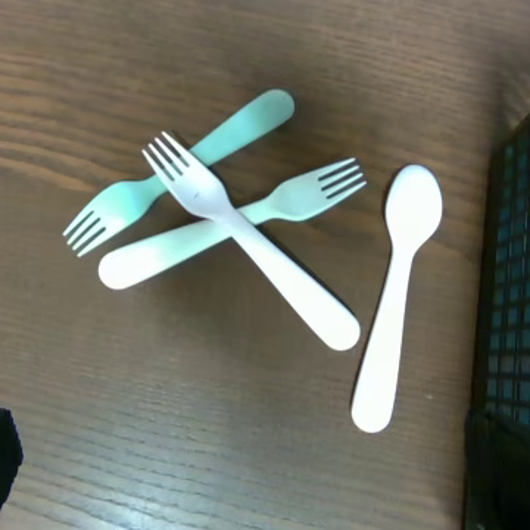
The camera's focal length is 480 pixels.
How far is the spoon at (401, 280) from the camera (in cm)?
28.3
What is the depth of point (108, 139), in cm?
28.9
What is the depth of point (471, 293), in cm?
28.1
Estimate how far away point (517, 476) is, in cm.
7.5
